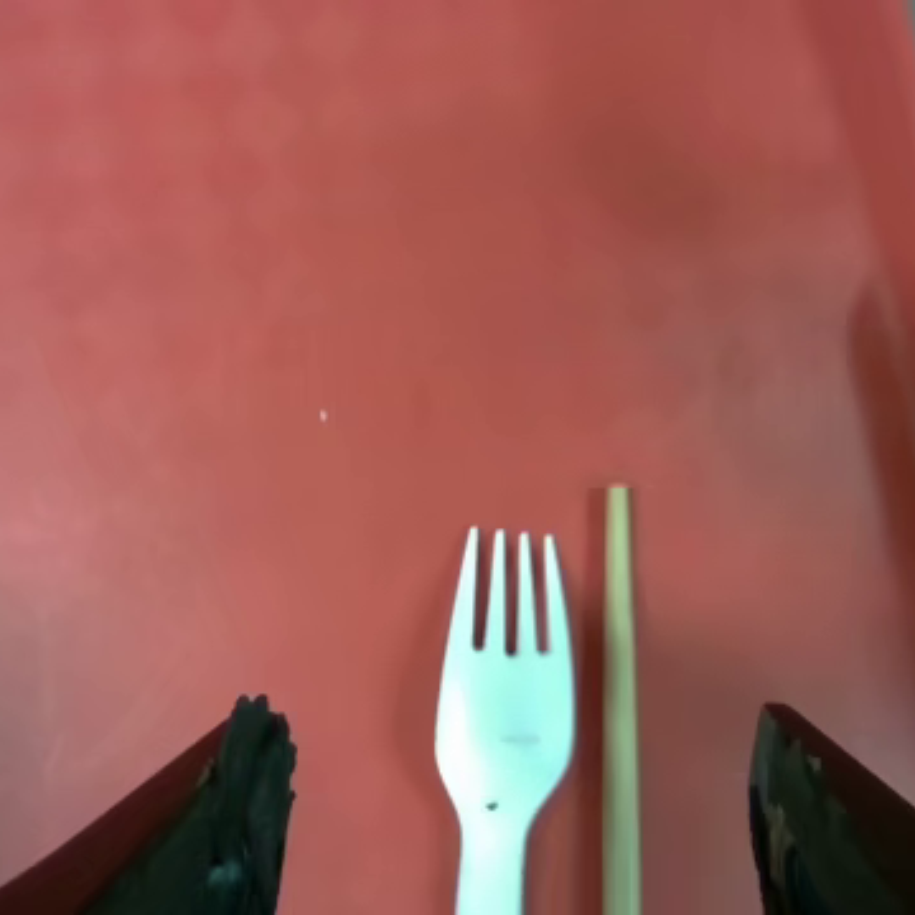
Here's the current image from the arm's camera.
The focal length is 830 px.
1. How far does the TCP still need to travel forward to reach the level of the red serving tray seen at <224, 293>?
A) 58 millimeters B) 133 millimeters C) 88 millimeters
C)
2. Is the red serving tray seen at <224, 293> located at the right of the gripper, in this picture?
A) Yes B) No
B)
